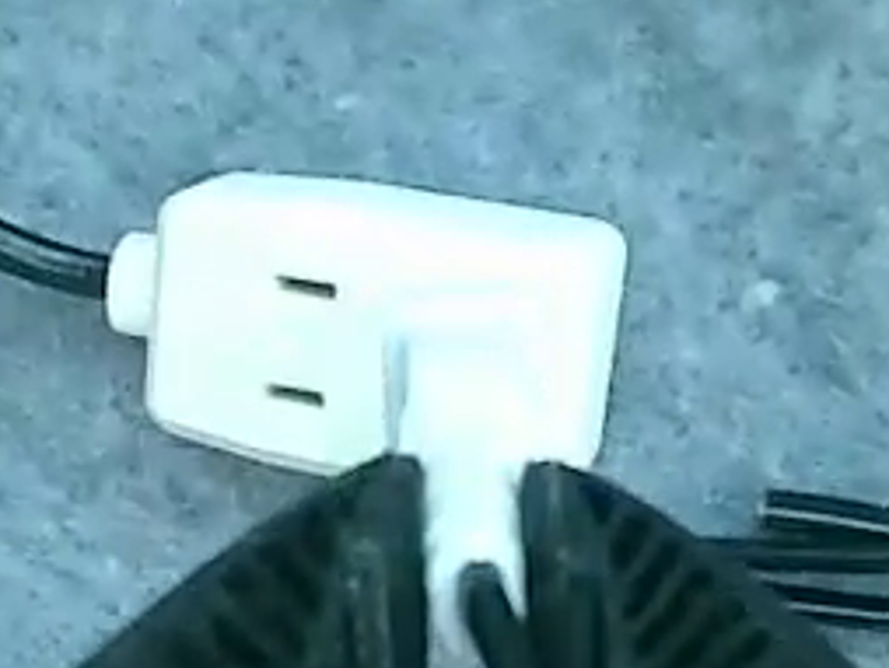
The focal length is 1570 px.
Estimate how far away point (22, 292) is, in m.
0.193
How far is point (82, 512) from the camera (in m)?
0.196
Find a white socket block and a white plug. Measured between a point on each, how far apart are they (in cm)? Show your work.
White socket block: pixel (348, 302), depth ≈ 16.6 cm
White plug: pixel (484, 414), depth ≈ 14.0 cm
Difference across the image ≈ 1.8 cm
Depth difference = 16.6 - 14.0 = 2.6 cm
Straight-line distance = sqrt(difference across the image^2 + depth difference^2) = sqrt(1.8^2 + 2.6^2) = 3.2 cm
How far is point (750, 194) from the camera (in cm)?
17.4
